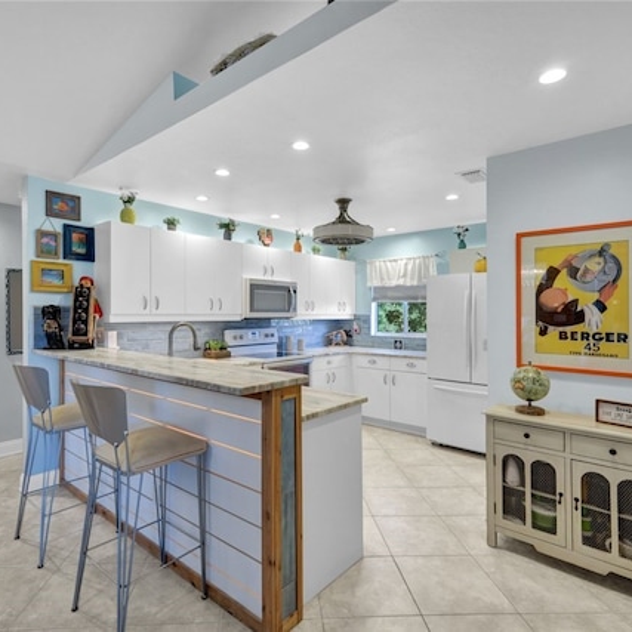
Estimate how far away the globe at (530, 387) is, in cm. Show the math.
Endpoints: (530, 364), (530, 415)
Real span: about 29.5 cm
Span in the image = 415 - 364 = 51 px
Focal length: about 420 px
Distance from the camera = focal length * real span / span in the image = 420 * 29.5 / 51 = 242.9 cm
